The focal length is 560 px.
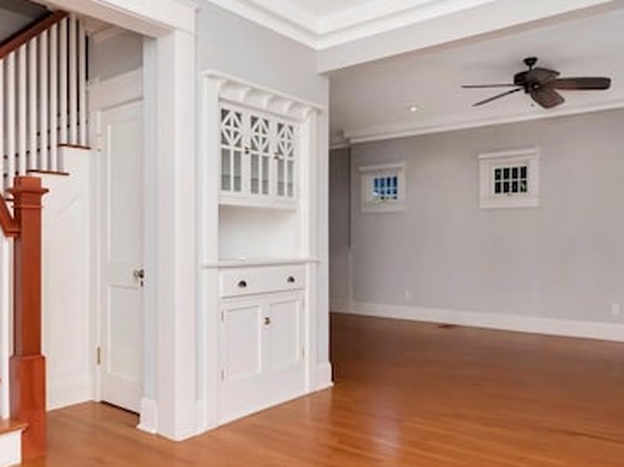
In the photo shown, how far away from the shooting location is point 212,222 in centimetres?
339

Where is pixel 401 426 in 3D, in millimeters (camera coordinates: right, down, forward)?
(540, 1188, 3489)

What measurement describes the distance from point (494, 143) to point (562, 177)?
93 centimetres

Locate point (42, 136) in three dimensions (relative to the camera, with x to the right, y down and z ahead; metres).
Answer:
(-1.89, -0.68, 3.80)

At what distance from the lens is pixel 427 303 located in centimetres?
791

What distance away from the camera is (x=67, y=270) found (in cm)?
379

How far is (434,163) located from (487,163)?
73cm

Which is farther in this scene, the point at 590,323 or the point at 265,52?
the point at 590,323

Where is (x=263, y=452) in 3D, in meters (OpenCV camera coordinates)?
(-0.27, 1.18, 3.01)

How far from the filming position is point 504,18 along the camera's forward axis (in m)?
3.36

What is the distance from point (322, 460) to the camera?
9.57ft

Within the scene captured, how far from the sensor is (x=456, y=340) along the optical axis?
21.1 feet

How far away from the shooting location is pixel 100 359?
3888 mm

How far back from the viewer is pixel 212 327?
3377 mm

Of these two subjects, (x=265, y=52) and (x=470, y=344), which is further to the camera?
(x=470, y=344)

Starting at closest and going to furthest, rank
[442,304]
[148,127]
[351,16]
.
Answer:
[148,127], [351,16], [442,304]

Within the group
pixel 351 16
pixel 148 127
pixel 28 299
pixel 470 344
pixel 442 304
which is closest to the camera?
pixel 28 299

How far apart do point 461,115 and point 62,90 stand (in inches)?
200

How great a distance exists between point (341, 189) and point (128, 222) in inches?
215

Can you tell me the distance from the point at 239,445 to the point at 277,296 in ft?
3.63

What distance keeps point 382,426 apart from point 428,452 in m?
0.44

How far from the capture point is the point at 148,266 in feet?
11.0

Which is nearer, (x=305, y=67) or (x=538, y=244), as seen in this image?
(x=305, y=67)
